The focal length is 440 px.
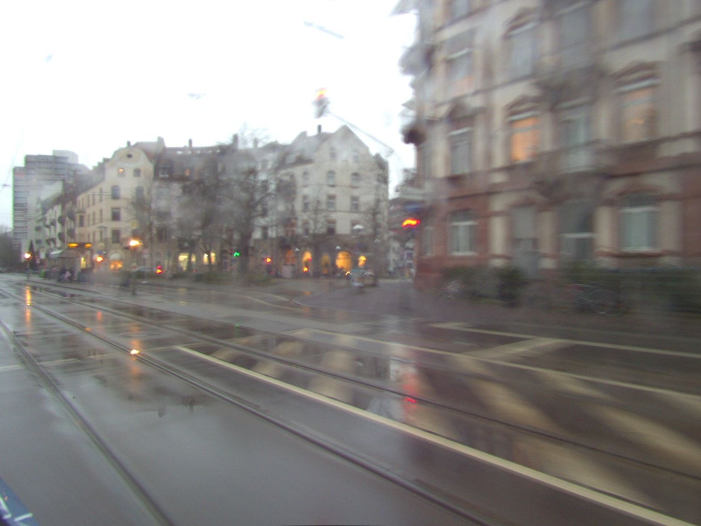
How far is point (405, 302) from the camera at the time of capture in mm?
15467

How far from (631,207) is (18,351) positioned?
18.4 meters

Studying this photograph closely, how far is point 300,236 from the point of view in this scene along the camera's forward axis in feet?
202

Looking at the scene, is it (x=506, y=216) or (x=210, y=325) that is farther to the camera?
(x=506, y=216)

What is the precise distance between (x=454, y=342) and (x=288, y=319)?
12228mm

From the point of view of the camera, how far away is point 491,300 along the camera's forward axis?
15349 mm

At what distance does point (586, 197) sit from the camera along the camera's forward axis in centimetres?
1709

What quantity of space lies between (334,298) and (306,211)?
42.1m

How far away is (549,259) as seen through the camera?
17927 mm

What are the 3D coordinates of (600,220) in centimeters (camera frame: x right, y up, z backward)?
(927, 154, -1659)

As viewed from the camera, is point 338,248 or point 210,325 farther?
point 338,248

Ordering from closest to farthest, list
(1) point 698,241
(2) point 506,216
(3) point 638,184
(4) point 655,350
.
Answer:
(4) point 655,350
(1) point 698,241
(3) point 638,184
(2) point 506,216

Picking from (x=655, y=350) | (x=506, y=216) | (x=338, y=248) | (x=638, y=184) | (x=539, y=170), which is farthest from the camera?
(x=338, y=248)

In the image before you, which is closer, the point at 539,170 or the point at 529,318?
the point at 529,318

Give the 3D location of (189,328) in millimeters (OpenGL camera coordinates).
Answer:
(-3752, -1490, -10079)

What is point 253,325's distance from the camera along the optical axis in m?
10.7

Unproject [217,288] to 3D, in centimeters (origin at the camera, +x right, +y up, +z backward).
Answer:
(-912, -170, -2958)

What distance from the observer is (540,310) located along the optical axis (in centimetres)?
1296

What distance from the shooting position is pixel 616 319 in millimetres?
12038

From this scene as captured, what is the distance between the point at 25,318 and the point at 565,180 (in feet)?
62.5

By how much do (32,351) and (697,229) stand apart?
18.2 meters

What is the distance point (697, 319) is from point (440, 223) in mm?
11881

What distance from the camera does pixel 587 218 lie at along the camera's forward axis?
56.1 feet
